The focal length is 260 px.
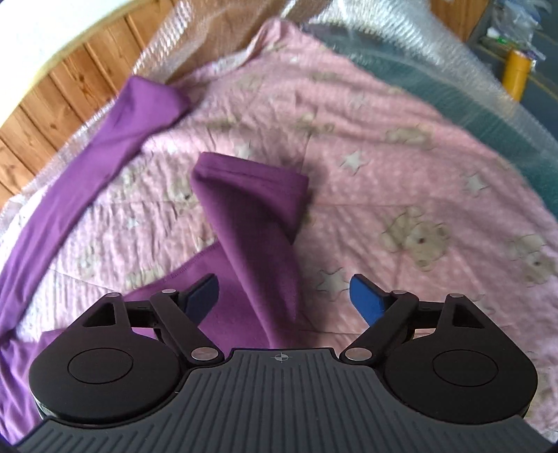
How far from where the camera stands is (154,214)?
12.07 inches

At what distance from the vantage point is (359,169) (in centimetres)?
27.3

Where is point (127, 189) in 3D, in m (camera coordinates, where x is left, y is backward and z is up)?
(0.238, -0.346, 0.046)

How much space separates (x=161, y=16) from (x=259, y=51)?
0.731 feet

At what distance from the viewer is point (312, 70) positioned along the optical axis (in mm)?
397

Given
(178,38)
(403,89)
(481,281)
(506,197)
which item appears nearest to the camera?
(481,281)

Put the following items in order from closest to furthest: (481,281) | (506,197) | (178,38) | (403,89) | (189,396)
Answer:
(189,396), (481,281), (506,197), (403,89), (178,38)

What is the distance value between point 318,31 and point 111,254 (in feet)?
1.862

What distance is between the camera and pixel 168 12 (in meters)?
0.353

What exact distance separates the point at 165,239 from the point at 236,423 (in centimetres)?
27.8

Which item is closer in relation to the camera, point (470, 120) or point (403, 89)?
point (470, 120)

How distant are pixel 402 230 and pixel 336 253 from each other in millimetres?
68

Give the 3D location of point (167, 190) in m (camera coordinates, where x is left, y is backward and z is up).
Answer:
(0.153, -0.322, 0.039)

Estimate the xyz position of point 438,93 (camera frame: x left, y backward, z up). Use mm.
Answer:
(-239, -322, 196)

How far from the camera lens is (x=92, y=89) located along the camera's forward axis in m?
0.378

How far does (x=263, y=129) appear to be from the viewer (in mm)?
338

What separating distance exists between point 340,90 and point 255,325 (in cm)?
33.3

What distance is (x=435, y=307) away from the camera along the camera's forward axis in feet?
0.265

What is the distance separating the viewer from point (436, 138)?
0.271 metres

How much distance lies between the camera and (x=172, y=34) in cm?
38.1

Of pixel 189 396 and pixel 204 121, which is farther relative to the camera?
pixel 204 121

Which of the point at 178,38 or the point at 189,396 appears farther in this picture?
the point at 178,38

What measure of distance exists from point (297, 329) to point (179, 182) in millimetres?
237
